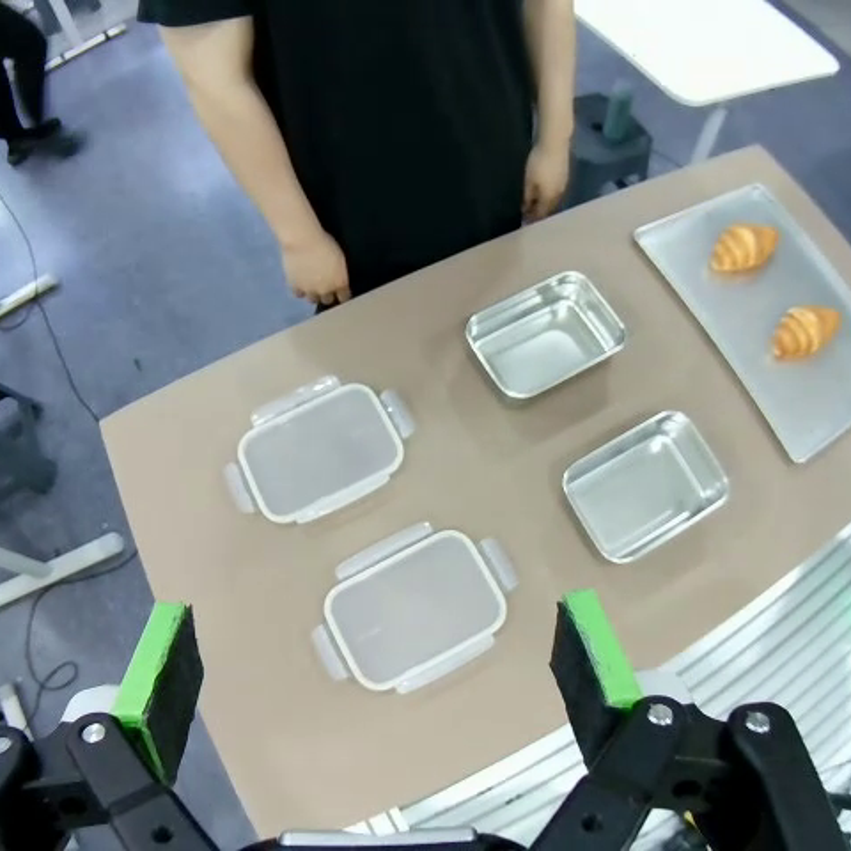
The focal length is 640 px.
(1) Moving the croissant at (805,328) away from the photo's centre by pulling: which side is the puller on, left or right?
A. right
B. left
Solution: A
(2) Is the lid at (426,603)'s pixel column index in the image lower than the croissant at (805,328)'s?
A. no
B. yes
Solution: B
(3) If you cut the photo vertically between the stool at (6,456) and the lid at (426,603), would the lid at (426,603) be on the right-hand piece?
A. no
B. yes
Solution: B
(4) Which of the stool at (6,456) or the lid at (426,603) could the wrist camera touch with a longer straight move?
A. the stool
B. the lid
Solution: A
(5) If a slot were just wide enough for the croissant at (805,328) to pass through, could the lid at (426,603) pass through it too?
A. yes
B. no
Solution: B
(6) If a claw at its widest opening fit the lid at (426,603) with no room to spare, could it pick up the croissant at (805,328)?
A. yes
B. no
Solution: A
